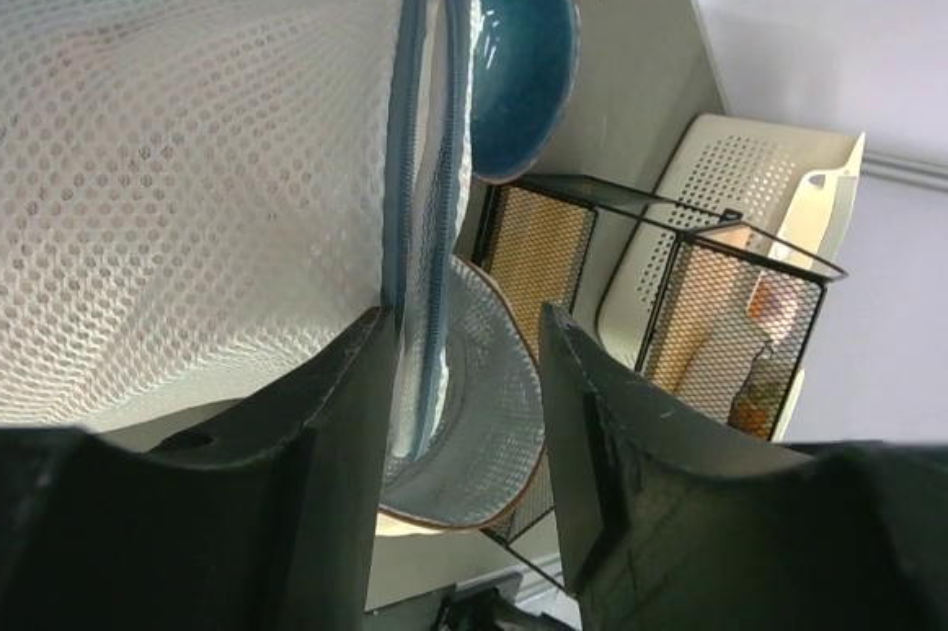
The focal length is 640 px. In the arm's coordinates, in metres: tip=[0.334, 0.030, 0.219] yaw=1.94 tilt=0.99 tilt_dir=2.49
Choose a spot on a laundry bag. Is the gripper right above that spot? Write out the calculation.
Laundry bag: pixel (196, 165)
Where the gripper would land: (442, 313)
Offset right in the picture ≈ -0.028 m
Offset up in the picture ≈ 0.036 m
Picture right, in the arm's axes = (cos(yaw), sin(yaw)) = (cos(1.94), sin(1.94)) = (-0.361, 0.933)
Picture up, in the arm's axes = (-sin(yaw), cos(yaw)) = (-0.933, -0.361)
Move = offset right × picture right + offset up × picture up = -0.028 × (-0.361, 0.933) + 0.036 × (-0.933, -0.361) = (-0.023, -0.039) m
Target = tip + move = (0.334, 0.030) + (-0.023, -0.039) = (0.311, -0.009) m
Length of the move = √((-0.023)² + (-0.039)²) = 0.045 m
Lined up (within 0.02 m)? 0.045 ≥ 0.02, so no
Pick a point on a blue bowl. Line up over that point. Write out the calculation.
Blue bowl: pixel (526, 56)
Where the gripper would land: (442, 313)
Offset right in the picture ≈ 0.274 m
Offset up in the picture ≈ 0.017 m
Picture right, in the arm's axes = (cos(yaw), sin(yaw)) = (cos(1.94), sin(1.94)) = (-0.361, 0.933)
Picture up, in the arm's axes = (-sin(yaw), cos(yaw)) = (-0.933, -0.361)
Move = offset right × picture right + offset up × picture up = 0.274 × (-0.361, 0.933) + 0.017 × (-0.933, -0.361) = (-0.115, 0.250) m
Target = tip + move = (0.334, 0.030) + (-0.115, 0.250) = (0.219, 0.280) m
Length of the move = √((-0.115)² + 0.250²) = 0.275 m
Lined up to begin with (within 0.02 m)? 0.275 ≥ 0.02, so no
